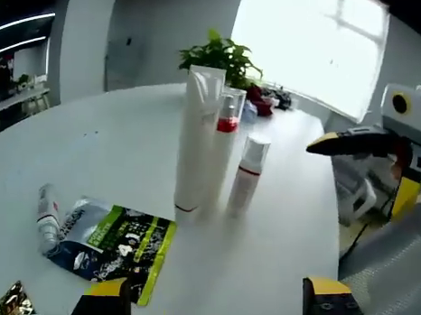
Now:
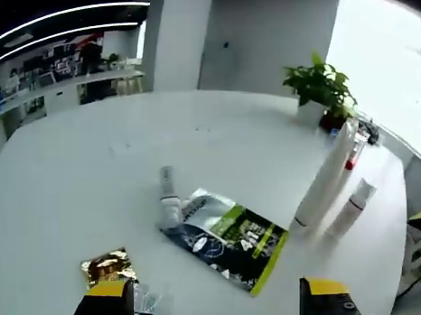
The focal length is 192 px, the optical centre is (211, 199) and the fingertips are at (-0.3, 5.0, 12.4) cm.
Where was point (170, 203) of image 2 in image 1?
[43, 224]
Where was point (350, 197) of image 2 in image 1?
[240, 163]
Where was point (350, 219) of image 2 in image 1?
[247, 189]
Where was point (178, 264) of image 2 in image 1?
[63, 285]
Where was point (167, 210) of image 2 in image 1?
[43, 232]
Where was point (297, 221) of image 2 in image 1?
[178, 208]
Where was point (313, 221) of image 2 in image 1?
[198, 203]
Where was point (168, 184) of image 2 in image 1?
[43, 204]
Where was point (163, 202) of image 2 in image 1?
[38, 225]
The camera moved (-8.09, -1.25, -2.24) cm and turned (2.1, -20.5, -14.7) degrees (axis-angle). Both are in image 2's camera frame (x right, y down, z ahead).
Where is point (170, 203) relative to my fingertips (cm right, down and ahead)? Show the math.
In image 1: (43, 224)
Lens distortion: too large to triangulate
Depth by eye ≈ 24.7 cm
Right of the camera ≈ -5.4 cm
Down from the camera ≈ 0.6 cm
Offset = (right, down, depth) − fingertips = (-5.4, 0.6, 24.7) − (-0.3, 5.0, 12.4) = (-5.1, -4.4, 12.3) cm
Between the fingers? no
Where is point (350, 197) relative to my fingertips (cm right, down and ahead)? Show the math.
In image 1: (240, 163)
Lens distortion: too large to triangulate
Depth by eye ≈ 22.1 cm
Right of the camera ≈ 19.9 cm
Down from the camera ≈ -0.3 cm
Offset = (right, down, depth) − fingertips = (19.9, -0.3, 22.1) − (-0.3, 5.0, 12.4) = (20.2, -5.3, 9.7) cm
Between the fingers? no
